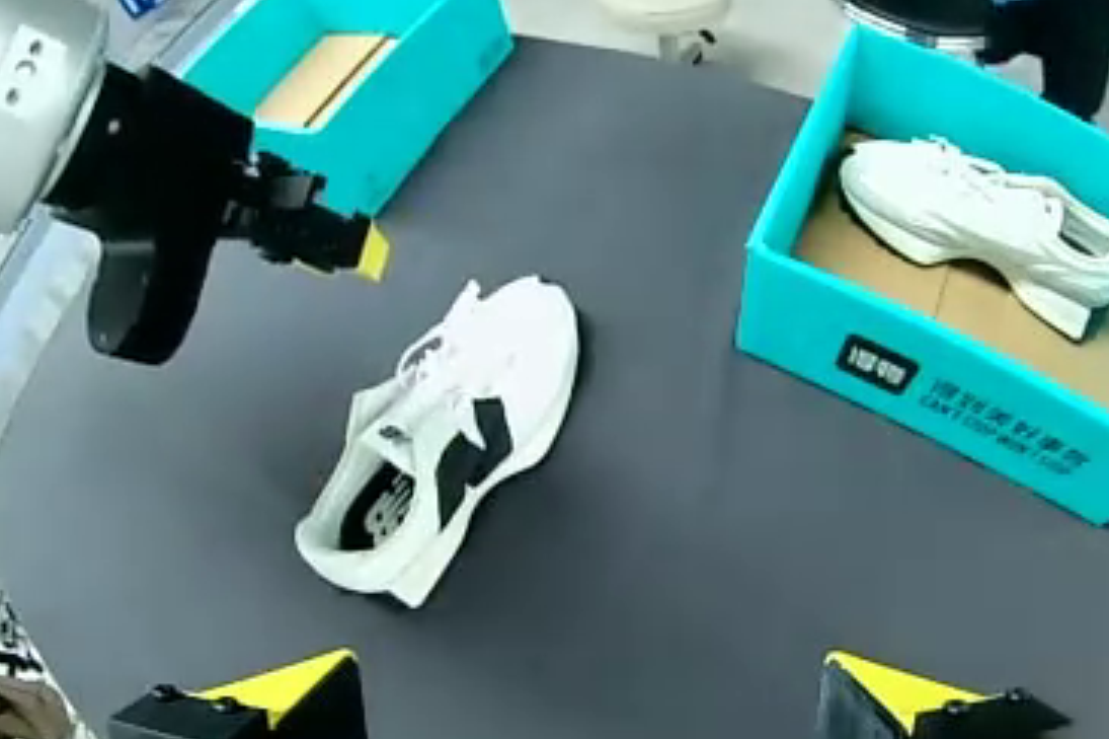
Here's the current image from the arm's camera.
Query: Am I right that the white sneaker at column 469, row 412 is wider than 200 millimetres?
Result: no
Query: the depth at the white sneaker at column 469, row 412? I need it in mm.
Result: 452
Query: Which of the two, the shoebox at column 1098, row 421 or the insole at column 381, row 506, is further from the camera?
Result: insole
